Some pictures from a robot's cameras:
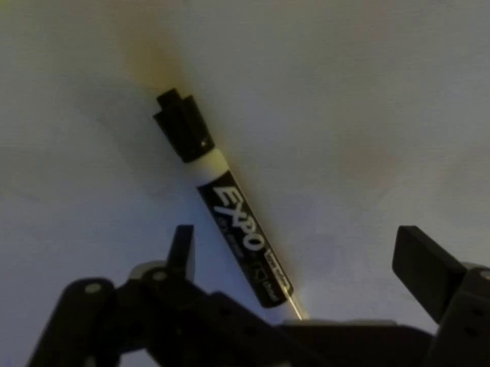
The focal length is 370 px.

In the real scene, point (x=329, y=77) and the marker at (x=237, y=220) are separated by 2.8 inches, point to point.
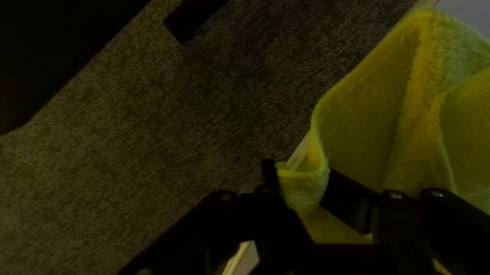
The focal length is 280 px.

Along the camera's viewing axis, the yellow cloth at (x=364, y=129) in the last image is 5.8 inches out.
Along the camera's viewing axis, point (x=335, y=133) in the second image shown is 5.8 inches out.
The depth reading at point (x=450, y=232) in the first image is 7.2 inches.
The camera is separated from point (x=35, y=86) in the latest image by 5.1 inches.
